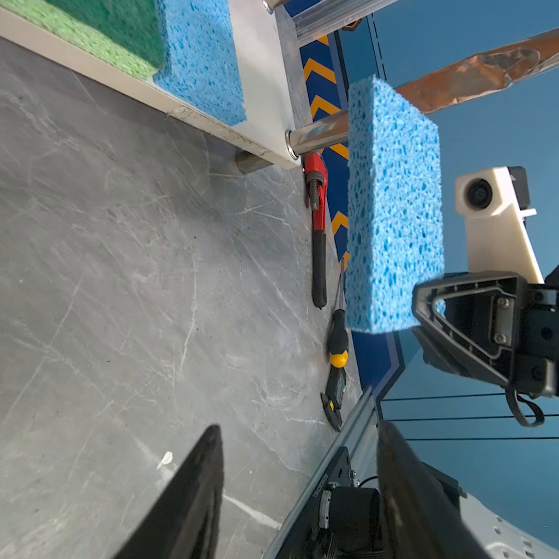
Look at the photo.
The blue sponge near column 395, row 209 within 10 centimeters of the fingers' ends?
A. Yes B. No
B
